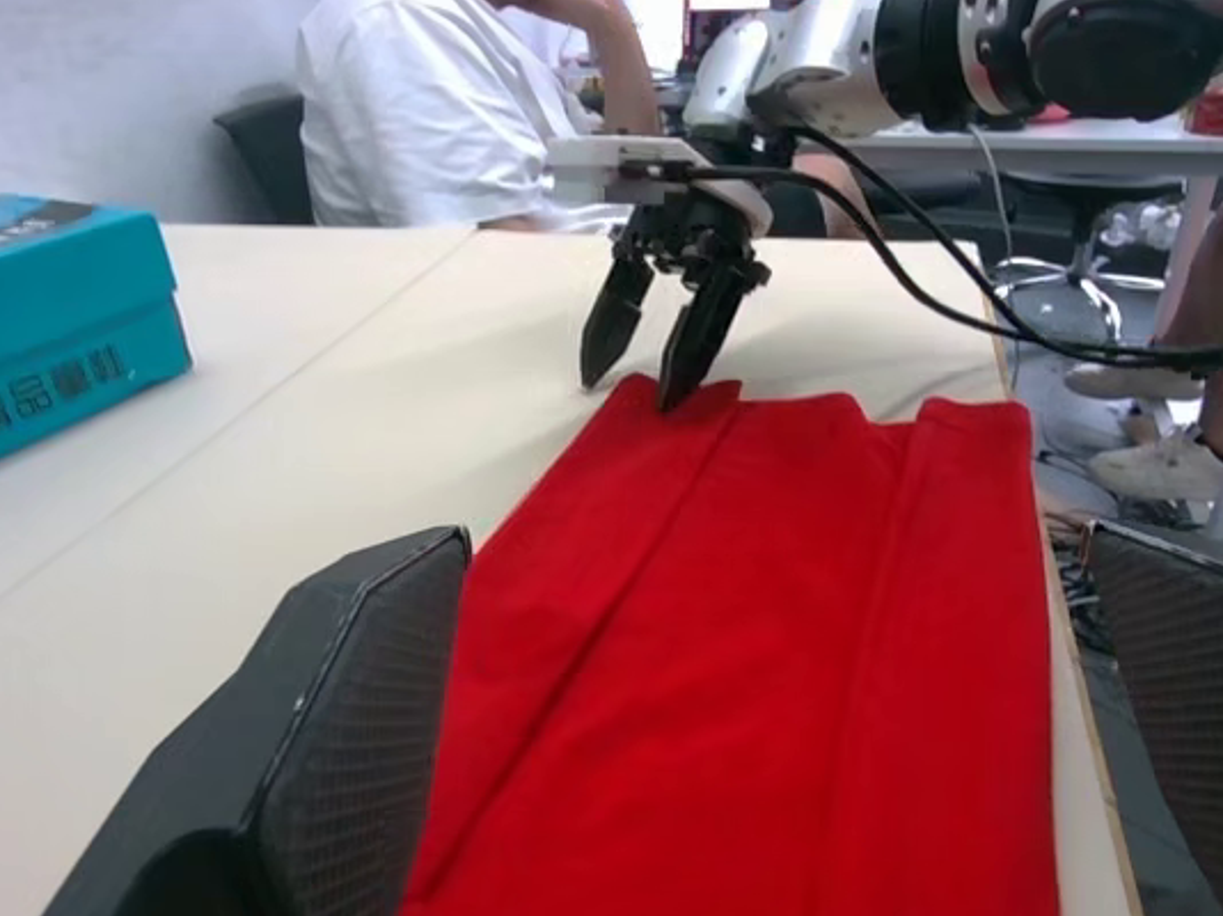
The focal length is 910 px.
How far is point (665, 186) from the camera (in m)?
0.404
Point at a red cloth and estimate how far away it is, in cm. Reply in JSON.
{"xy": [740, 779], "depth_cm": 24.6}
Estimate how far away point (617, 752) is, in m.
0.254
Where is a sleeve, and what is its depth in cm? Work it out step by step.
Location: (445, 149)
Edges: (345, 117), (521, 109)
Size in the image = sqrt((521 - 345)^2 + (117 - 109)^2) = 176 px
True size: about 18.1 cm
Depth = focal length * true size / size in the image = 910 * 18.1 / 176 = 93.6 cm
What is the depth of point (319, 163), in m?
0.979
